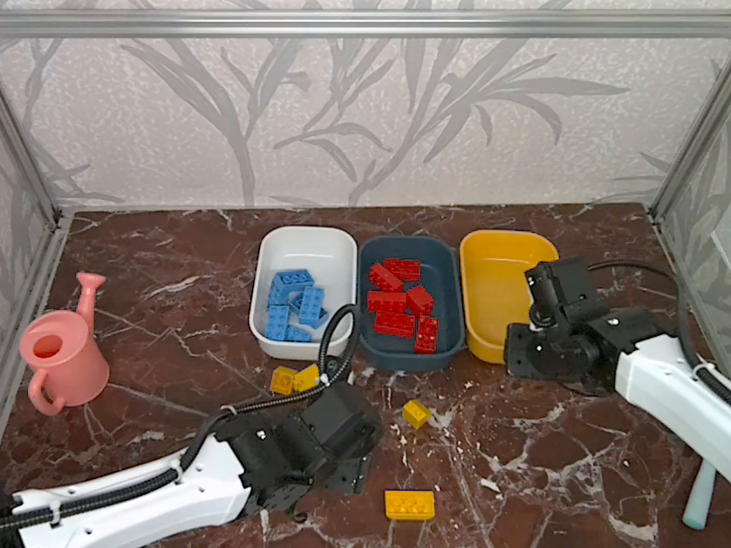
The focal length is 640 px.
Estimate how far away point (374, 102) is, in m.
1.100
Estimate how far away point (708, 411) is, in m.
0.515
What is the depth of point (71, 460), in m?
0.924
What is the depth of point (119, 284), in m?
1.123
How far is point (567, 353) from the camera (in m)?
0.642
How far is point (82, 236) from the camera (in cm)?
119.9
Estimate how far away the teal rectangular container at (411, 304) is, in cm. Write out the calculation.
Edge pixels: (411, 236), (411, 371)
True span ≈ 22.9 cm
Span in pixels = 371 − 236 = 135 px
Distance = focal length × true span ÷ span in pixels = 640 × 22.9 ÷ 135 = 108.6 cm
